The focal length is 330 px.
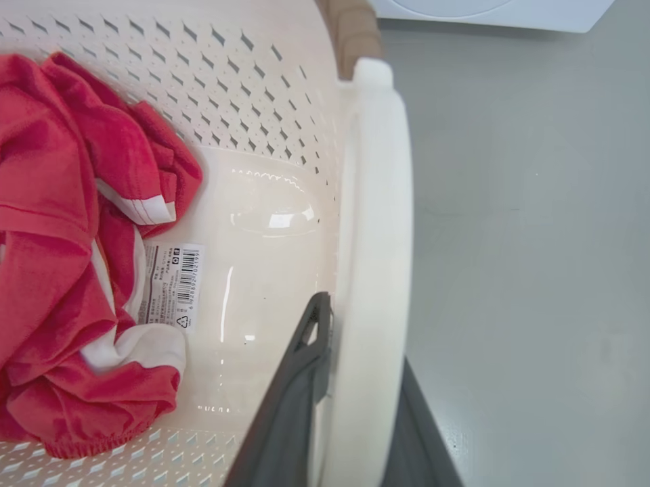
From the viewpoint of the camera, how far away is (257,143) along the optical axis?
0.193 metres

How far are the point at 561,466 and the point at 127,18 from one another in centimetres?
31.8

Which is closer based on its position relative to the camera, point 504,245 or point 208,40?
point 208,40

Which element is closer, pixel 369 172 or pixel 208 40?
pixel 369 172

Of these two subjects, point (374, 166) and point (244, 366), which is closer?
point (374, 166)

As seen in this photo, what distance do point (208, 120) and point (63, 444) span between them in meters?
0.182

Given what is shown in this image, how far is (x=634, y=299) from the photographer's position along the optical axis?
0.190 m

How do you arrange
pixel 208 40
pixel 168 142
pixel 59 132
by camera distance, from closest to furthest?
pixel 208 40 → pixel 59 132 → pixel 168 142

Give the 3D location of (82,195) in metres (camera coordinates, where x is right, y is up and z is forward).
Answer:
(-0.117, 0.023, 0.162)

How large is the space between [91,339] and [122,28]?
0.139m

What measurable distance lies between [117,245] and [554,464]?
0.292 metres

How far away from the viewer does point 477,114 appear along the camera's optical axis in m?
0.211

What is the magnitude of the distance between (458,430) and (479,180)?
0.516ft

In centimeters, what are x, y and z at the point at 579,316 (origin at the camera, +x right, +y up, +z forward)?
(15.6, -4.5, 19.4)

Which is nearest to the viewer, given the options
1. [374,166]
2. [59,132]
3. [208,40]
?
[374,166]

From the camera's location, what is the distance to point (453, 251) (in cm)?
20.8

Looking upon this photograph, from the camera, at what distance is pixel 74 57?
0.153m

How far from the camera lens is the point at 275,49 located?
121mm

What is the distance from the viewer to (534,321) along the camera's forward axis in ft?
0.650

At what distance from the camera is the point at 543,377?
0.642 ft

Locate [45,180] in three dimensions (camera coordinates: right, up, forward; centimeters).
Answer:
(-12.8, 2.9, 15.2)

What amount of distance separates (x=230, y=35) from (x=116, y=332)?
154 millimetres

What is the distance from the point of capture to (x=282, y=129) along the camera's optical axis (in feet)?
0.565
